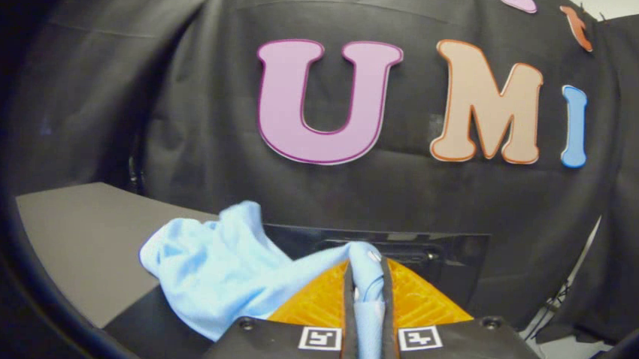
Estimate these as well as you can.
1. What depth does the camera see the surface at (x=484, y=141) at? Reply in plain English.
Looking through the camera, the surface at (x=484, y=141) is about 43.8 cm away.
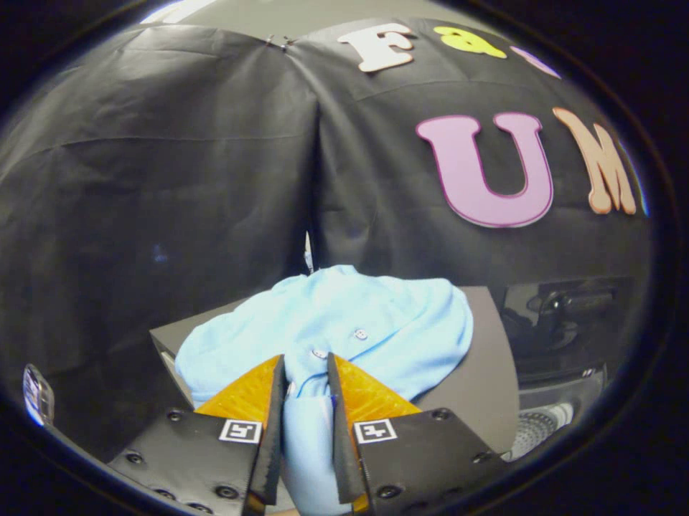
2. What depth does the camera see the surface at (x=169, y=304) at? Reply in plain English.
Looking through the camera, the surface at (x=169, y=304) is about 31.1 cm away.
